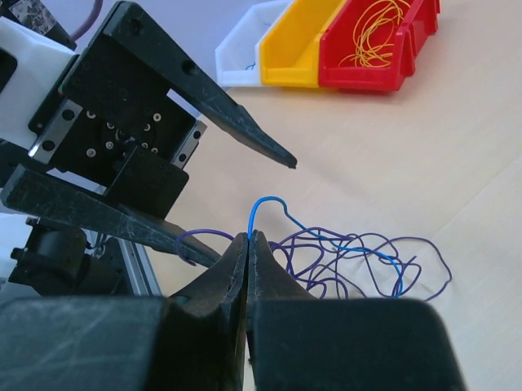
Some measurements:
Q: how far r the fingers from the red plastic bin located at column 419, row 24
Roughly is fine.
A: 43cm
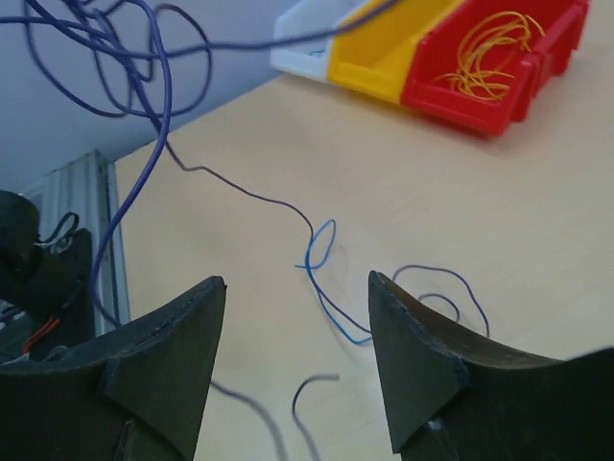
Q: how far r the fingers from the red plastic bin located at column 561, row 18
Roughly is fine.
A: 40cm
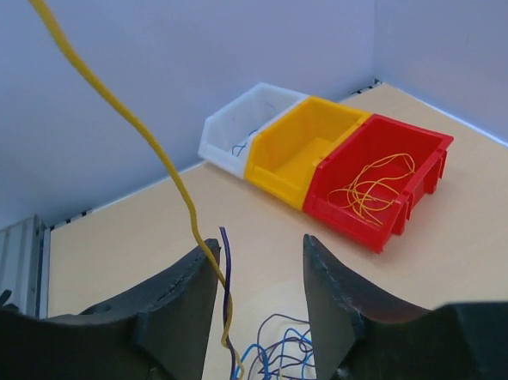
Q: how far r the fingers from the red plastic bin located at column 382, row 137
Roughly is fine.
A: 40cm
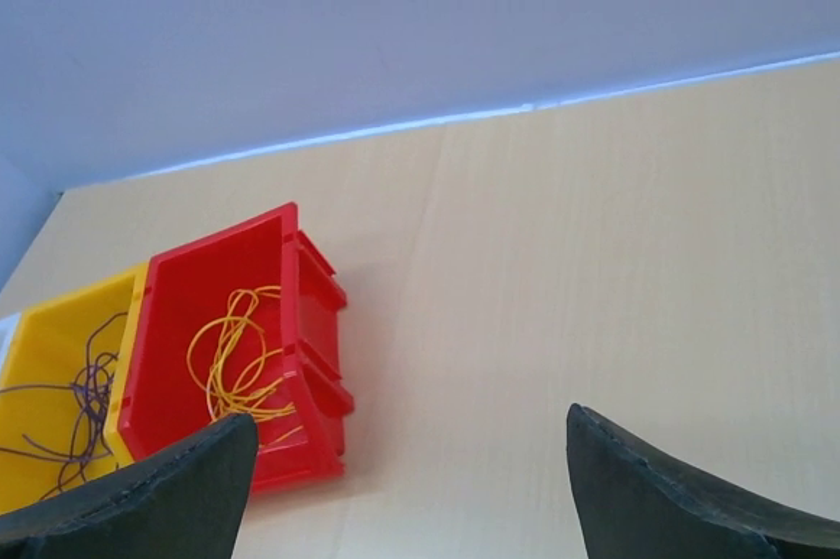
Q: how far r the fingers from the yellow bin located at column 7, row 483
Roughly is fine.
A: 36cm
